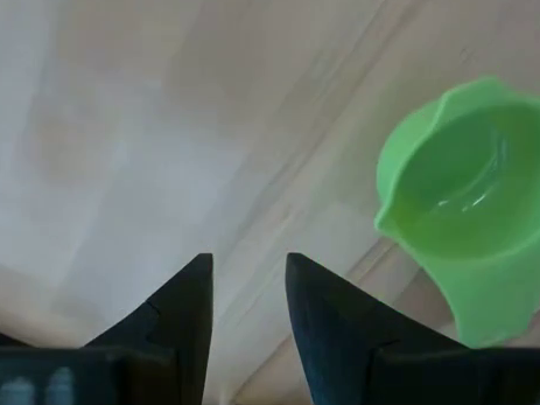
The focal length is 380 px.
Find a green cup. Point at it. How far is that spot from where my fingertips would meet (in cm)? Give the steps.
Where the fingertips would meet: at (254, 272), depth ≈ 11.0 cm
Green cup: at (479, 203), depth ≈ 15.8 cm
Forward = object depth - fingertip depth = 15.8 - 11.0 = 4.8 cm
Right of the fingertips ≈ 10.0 cm
Down from the fingertips ≈ -2.0 cm
Distance = √(forward² + right² + down²) = √(4.8² + 10.0² + (-2.0)²) = 11.3 cm
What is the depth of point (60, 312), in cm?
21.2
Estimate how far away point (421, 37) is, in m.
0.139
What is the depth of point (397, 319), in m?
0.067
